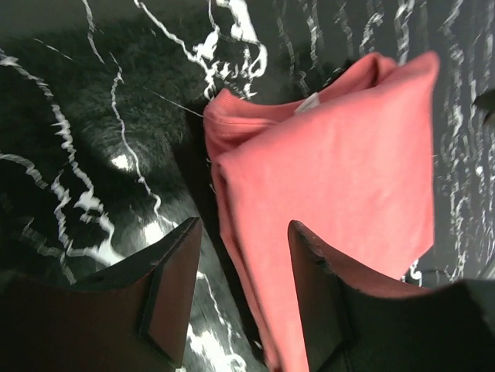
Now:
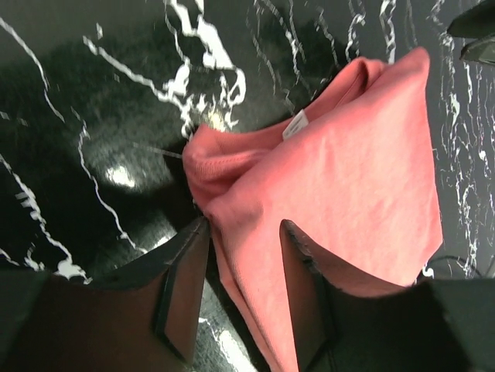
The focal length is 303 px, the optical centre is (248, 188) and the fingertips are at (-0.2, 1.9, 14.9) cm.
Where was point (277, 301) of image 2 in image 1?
[272, 263]
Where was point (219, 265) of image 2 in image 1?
[220, 218]
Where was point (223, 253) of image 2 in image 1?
[225, 206]
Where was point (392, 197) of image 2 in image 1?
[390, 189]
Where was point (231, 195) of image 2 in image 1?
[241, 152]
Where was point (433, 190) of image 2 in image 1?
[429, 192]
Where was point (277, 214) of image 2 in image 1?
[282, 178]
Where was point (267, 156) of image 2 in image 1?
[279, 125]
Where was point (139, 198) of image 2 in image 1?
[159, 148]
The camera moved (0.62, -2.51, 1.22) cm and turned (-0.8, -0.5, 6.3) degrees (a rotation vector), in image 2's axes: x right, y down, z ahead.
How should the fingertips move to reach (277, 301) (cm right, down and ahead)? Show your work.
Match in image 1: (272, 263)
Lens distortion: small
Without the rotation = (272, 263) rotated by (0.8, 0.5, -6.3) degrees = (282, 255)
Disparity in y = 255 - 301 = -46 px
Pixels from centre = 255 - 188 = 67 px
Depth = (focal length * move down - pixels from centre * move ahead) / disparity = (303 * (-2.51) - 67 * 1.22) / (-46) = (-760.53 - 81.74) / (-46) = -842.27 / (-46) = 18.3 cm
Right of the camera = (x - centre x) * depth / focal length = (277 - 248) * 18.3 / 303 = 1.8 cm
Down from the camera = (y - centre y) * depth / focal length = (301 - 188) * 18.3 / 303 = 6.8 cm
From the fingertips = (right, down, depth) - fingertips = (1.8, 6.8, 18.3) - (-0.2, 1.9, 14.9) = (2.0, 4.9, 3.4) cm
Would closing now pinch that exact spot? no
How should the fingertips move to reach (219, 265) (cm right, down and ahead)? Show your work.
Match in image 1: (220, 218)
Lens distortion: small
Without the rotation = (220, 218) rotated by (0.8, 0.5, -6.3) degrees = (226, 216)
Disparity in y = 216 - 265 = -49 px
Pixels from centre = 216 - 188 = 28 px
Depth = (focal length * move down - pixels from centre * move ahead) / disparity = (303 * (-2.51) - 28 * 1.22) / (-49) = (-760.53 - 34.16) / (-49) = -794.69 / (-49) = 16.2 cm
Right of the camera = (x - centre x) * depth / focal length = (219 - 248) * 16.2 / 303 = -1.6 cm
Down from the camera = (y - centre y) * depth / focal length = (265 - 188) * 16.2 / 303 = 4.1 cm
From the fingertips = (right, down, depth) - fingertips = (-1.6, 4.1, 16.2) - (-0.2, 1.9, 14.9) = (-1.4, 2.2, 1.3) cm
Would closing now pinch that exact spot? no
